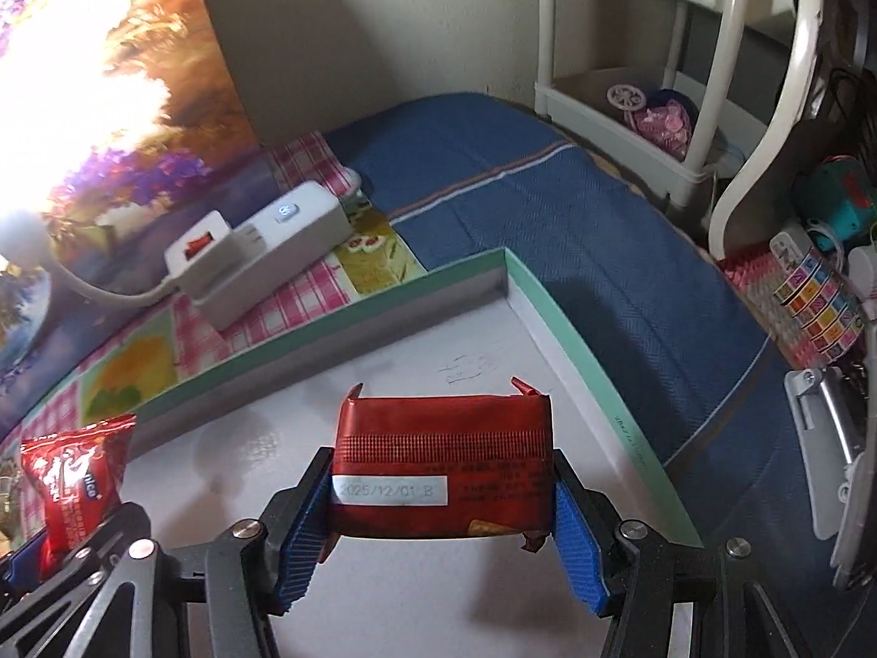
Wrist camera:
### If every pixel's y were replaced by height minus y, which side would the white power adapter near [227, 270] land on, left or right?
left

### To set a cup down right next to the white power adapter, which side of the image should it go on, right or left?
left

